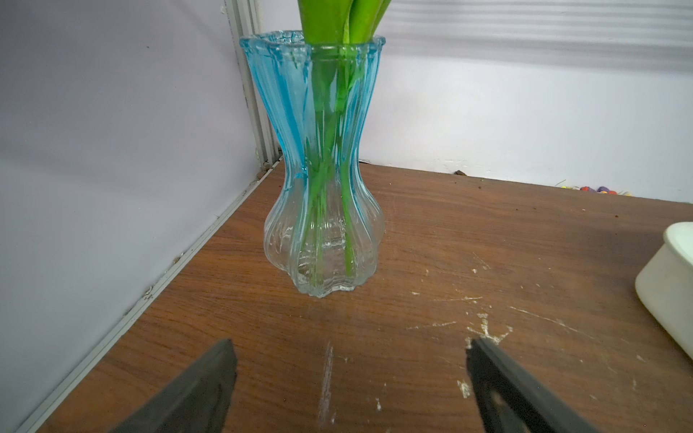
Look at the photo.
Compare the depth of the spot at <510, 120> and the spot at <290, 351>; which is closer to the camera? the spot at <290, 351>
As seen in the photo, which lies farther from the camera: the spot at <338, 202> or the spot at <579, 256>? the spot at <579, 256>
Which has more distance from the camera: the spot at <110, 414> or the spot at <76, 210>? the spot at <76, 210>
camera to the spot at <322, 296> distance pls 238 mm
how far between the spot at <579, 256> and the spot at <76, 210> 517 mm
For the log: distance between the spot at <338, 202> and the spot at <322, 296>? 98 mm
